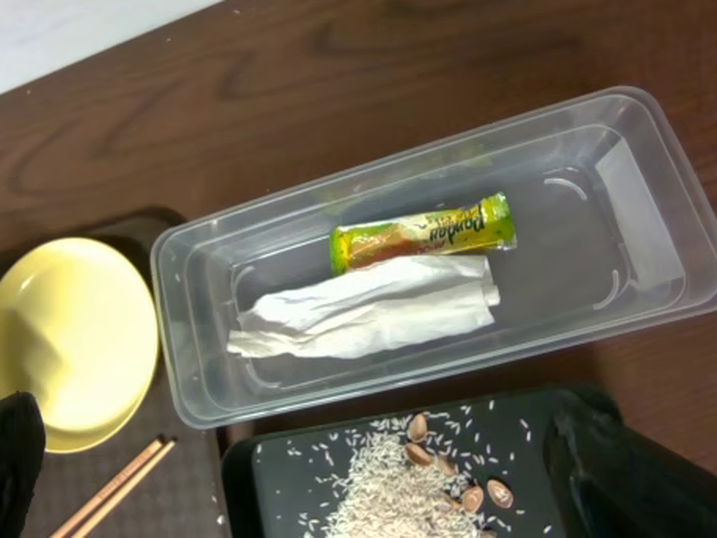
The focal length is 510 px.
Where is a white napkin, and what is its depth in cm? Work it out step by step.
Pixel: (414, 300)
Endpoints: (229, 341), (492, 281)
Size in the image = √((492 − 229)² + (341 − 281)²) = 270 px
Physical size ≈ 19.6 cm
Depth = focal length × physical size / size in the image = 510 × 19.6 / 270 = 37.0 cm
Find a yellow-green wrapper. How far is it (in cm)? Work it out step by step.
Pixel: (474, 226)
Endpoints: (331, 249), (510, 219)
Size in the image = √((510 − 331)² + (249 − 219)²) = 181 px
Physical size ≈ 12.9 cm
Depth = focal length × physical size / size in the image = 510 × 12.9 / 181 = 36.3 cm
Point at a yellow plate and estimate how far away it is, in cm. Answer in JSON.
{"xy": [69, 336], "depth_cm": 46.5}
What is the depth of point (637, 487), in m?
0.071
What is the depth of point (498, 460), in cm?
35.4
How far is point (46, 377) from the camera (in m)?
0.464
